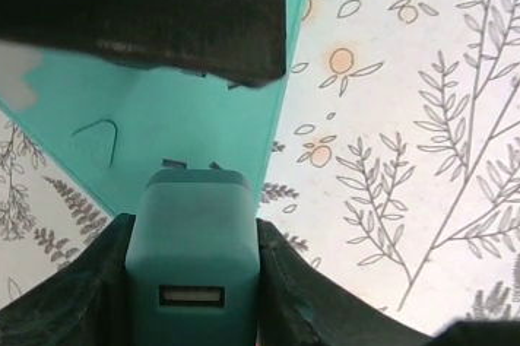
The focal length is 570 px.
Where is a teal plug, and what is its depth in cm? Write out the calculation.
Location: (192, 310)
Edge pixels: (130, 291), (256, 291)
Size in pixels = 256 − 130 = 126 px
True size ≈ 2.4 cm
Depth = focal length × true size / size in pixels = 570 × 2.4 / 126 = 10.9 cm
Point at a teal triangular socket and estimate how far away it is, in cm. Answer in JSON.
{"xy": [167, 120], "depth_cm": 17.5}
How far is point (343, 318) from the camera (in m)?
0.08
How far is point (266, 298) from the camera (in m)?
0.11
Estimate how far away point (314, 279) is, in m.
0.10
